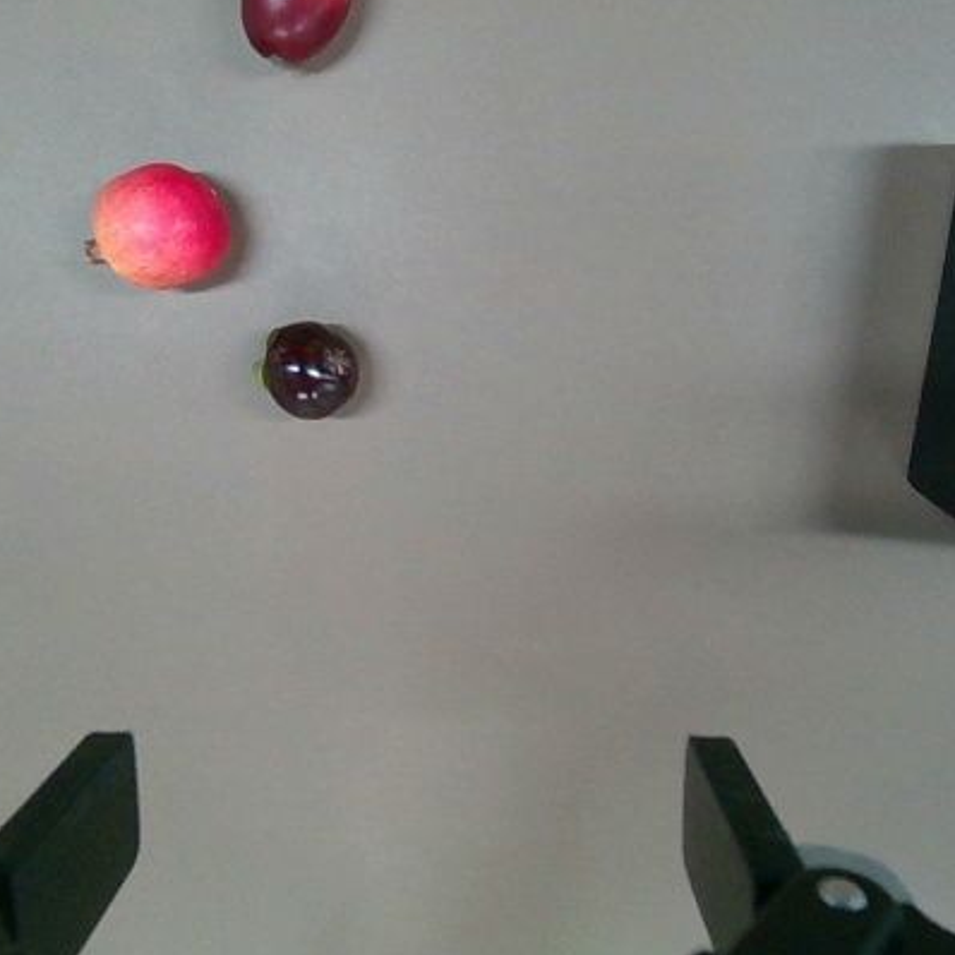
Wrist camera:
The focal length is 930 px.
Is the dark plum seen at (308, 368) too wide to grasp if the fingers open to 26 mm? Answer: Yes.
Right or left: which way would the dark plum seen at (308, 368) need to move to be horizontally centred in the frame? Answer: right
